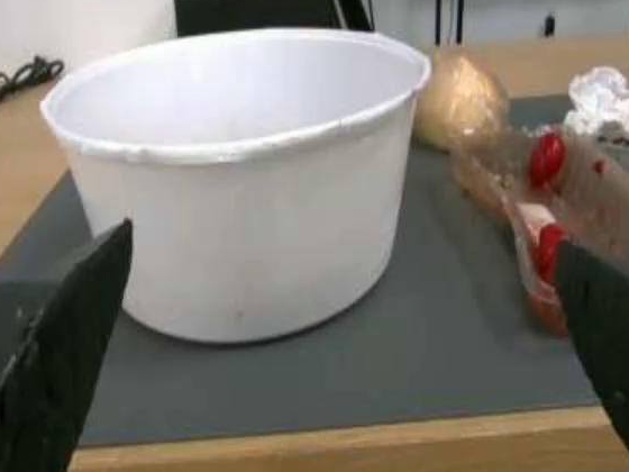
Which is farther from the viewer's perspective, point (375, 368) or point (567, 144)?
point (567, 144)

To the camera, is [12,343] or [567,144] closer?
[12,343]

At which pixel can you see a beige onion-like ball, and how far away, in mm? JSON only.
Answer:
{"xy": [459, 99], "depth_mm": 466}

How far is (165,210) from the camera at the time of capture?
0.841 ft

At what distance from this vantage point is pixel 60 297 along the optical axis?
0.096m

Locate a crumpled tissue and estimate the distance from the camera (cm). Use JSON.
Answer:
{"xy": [622, 105], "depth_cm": 48.0}

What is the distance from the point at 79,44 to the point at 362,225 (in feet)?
2.263

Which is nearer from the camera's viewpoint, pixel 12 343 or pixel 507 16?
pixel 12 343

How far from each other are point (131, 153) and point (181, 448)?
0.105 m

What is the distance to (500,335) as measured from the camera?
0.297 metres

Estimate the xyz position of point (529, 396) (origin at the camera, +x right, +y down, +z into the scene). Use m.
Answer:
(0.103, 0.058, 0.262)

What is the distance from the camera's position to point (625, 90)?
486mm

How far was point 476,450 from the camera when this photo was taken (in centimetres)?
25.1

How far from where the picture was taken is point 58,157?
0.550 metres

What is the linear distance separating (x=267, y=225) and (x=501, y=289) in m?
0.152

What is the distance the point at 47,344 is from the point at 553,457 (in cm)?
23.7

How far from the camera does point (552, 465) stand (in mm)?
259

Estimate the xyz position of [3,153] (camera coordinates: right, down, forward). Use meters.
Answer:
(-0.332, -0.066, 0.572)

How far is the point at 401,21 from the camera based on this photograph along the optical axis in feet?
9.993
